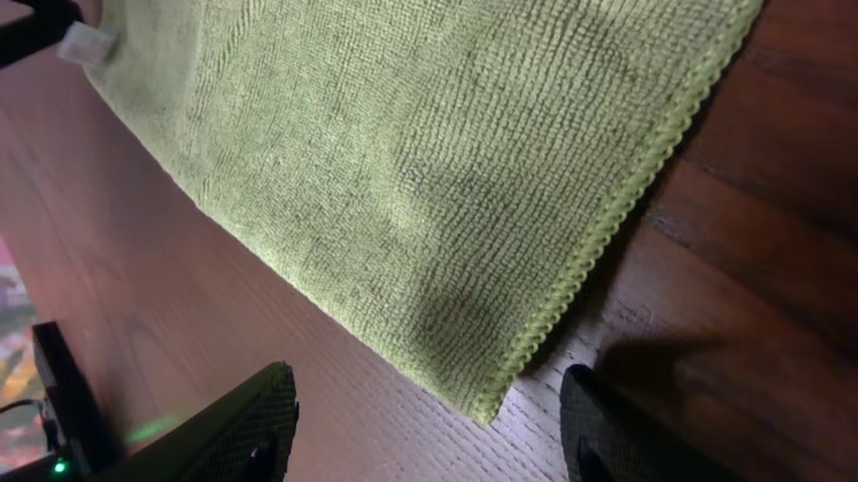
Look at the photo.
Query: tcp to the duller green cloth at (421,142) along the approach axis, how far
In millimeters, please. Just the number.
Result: 37
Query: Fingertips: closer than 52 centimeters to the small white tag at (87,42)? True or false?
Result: true
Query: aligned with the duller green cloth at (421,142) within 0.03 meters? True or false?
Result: false
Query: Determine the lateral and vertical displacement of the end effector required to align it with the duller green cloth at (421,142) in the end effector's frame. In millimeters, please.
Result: left by 1 and up by 48
